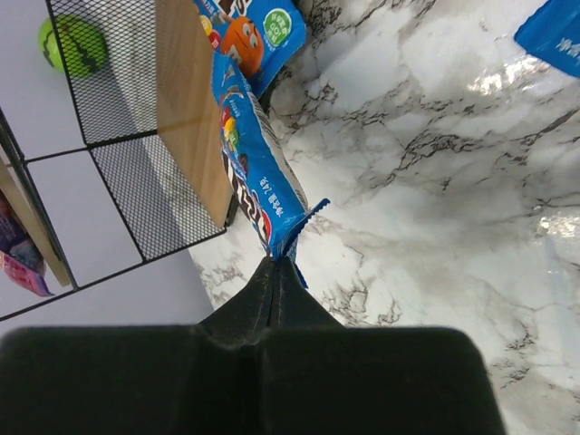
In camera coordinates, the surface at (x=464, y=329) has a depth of 19.3 centimeters.
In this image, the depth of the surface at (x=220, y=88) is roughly 18.4 centimeters.
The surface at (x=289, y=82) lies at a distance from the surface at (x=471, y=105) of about 12.1 centimeters.
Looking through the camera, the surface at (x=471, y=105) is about 14.7 centimeters away.
